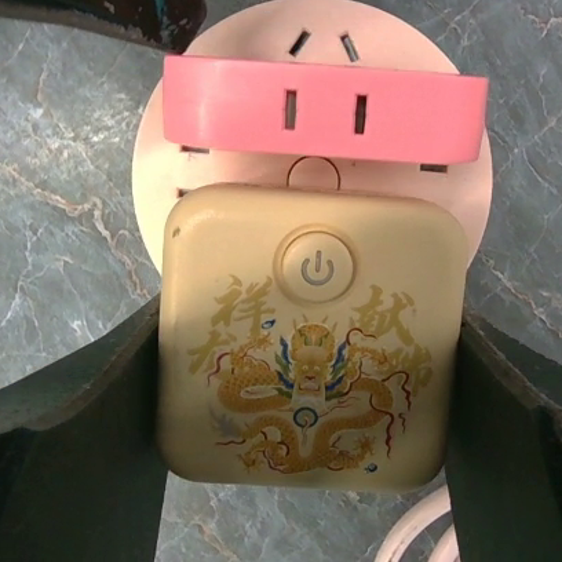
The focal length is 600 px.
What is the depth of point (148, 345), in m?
0.111
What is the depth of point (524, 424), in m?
0.081
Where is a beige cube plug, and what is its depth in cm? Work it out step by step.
Position in the image: (314, 278)
Edge pixels: (160, 328), (454, 350)
Size in pixels = sqrt((454 - 160)^2 + (350 - 328)^2) = 295 px
Actual size: about 5.4 cm
Depth = focal length * actual size / size in pixels = 600 * 5.4 / 295 = 11.0 cm
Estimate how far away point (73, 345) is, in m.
0.196
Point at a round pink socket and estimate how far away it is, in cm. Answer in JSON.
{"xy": [294, 28], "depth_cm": 16.1}
